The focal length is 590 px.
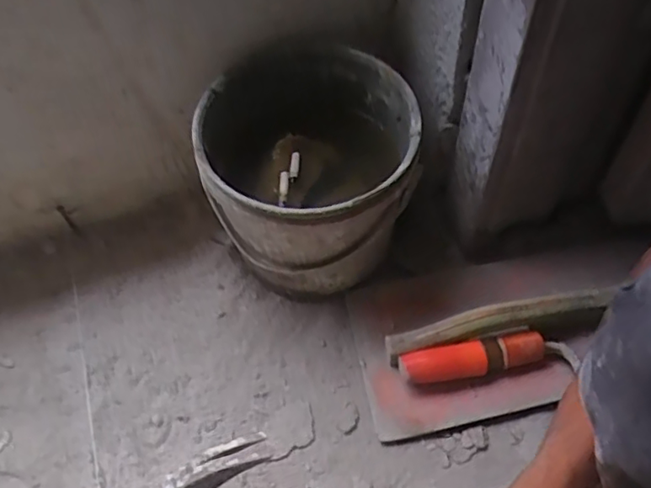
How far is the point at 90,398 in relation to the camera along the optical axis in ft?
1.918

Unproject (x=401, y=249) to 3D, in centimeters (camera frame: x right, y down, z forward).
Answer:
(8.4, 0.6, 65.2)

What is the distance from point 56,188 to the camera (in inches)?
25.24

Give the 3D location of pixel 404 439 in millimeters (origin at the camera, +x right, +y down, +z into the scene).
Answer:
(73, 180, 538)

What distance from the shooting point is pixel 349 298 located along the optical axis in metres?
0.628

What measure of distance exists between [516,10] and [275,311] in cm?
37.0

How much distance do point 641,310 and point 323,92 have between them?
425mm

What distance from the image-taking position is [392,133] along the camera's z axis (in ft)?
1.937

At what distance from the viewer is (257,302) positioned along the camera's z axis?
0.634 m

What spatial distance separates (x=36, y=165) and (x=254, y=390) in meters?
0.325

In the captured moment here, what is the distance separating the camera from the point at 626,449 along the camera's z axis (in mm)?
232

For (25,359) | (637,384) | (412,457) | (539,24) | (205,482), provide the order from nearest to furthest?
(637,384), (205,482), (539,24), (412,457), (25,359)

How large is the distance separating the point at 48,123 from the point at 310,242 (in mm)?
289

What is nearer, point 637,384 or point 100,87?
point 637,384

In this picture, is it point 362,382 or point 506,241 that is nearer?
point 362,382

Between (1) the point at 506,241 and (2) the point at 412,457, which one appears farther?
(1) the point at 506,241

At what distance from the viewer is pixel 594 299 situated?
0.555 metres

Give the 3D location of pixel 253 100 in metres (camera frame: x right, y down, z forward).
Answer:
(-0.071, -0.140, 0.571)

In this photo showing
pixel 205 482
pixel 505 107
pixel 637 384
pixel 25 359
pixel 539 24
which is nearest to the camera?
pixel 637 384

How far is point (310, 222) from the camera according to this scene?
0.477 meters

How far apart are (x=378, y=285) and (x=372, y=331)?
55 millimetres

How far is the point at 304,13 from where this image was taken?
0.591 m

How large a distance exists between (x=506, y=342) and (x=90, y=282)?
1.488 feet
